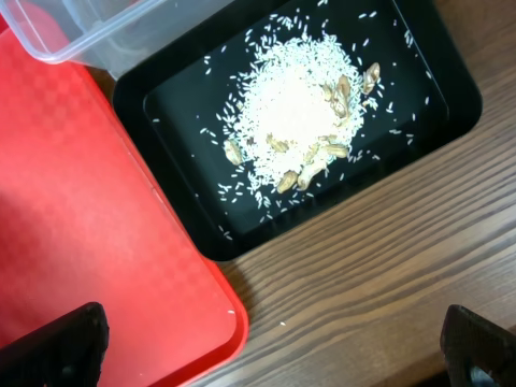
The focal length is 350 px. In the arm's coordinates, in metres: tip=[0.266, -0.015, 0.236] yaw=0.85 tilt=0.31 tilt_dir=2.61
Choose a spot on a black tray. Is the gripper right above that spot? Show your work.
Black tray: at (168, 98)
Where the gripper would land: (290, 197)
Error right in the image ~ -0.119 m
Error up in the image ~ 0.094 m
Image right, in the arm's axes = (cos(yaw), sin(yaw)) = (cos(0.85), sin(0.85)) = (0.660, 0.751)
Image up, in the arm's axes = (-sin(yaw), cos(yaw)) = (-0.751, 0.660)
Move = error right * image right + error up * image up = -0.119 * (0.660, 0.751) + 0.094 * (-0.751, 0.660) = (-0.149, -0.027) m
Goal = tip + move = (0.266, -0.015) + (-0.149, -0.027) = (0.117, -0.042) m
Distance to move = sqrt((-0.149)**2 + (-0.027)**2) = 0.151 m
Lined up (within 0.02 m)? 0.151 >= 0.02, so no
